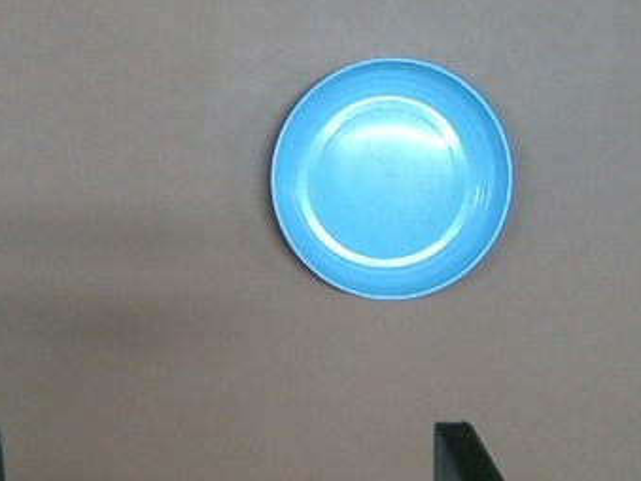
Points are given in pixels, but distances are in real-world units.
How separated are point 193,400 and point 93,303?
11.9cm

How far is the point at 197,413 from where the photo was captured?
0.640m

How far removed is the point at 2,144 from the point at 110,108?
0.096 meters

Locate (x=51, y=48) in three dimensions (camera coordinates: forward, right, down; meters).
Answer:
(0.587, -0.225, -0.160)

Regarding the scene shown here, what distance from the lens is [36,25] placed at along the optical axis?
1.913 ft

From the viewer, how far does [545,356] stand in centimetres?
65.7

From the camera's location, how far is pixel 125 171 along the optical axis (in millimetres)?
606

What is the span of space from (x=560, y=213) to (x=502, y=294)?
0.086 meters

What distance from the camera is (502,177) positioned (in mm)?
611

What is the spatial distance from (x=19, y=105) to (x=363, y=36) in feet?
0.969

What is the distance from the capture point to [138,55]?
1.947 ft

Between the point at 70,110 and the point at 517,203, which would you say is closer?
the point at 70,110

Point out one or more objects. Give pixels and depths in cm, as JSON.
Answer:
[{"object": "blue plate", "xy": [392, 178], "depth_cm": 61.9}]

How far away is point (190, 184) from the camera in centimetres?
61.2

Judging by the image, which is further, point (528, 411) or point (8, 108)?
point (528, 411)

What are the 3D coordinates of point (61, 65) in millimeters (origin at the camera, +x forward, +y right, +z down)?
(589, -217, -146)

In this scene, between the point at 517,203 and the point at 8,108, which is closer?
the point at 8,108

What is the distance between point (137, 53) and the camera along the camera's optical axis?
593mm
